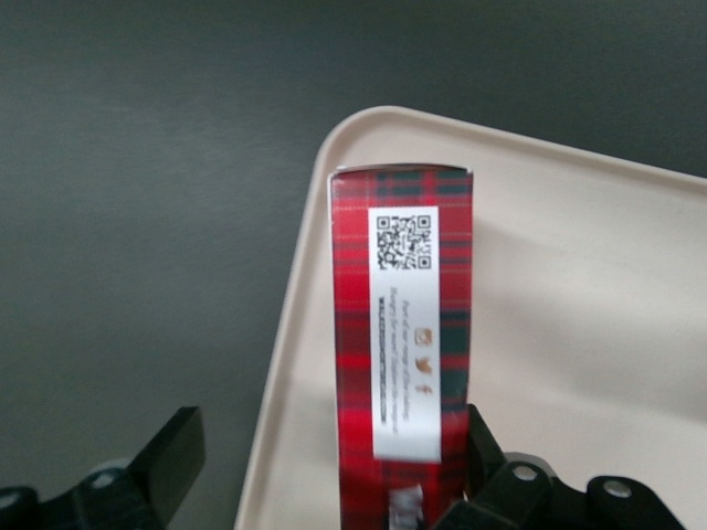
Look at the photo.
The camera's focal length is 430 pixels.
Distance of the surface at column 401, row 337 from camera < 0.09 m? No
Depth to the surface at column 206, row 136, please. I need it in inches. Roughly 8.9 in from the viewpoint.
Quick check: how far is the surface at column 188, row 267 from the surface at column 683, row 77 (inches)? Roughly 10.6 in in a straight line.
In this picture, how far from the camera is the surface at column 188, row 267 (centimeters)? About 23.2 cm.
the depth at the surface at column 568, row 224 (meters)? About 0.217 m.
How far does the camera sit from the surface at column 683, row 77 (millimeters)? 210 mm from the camera.
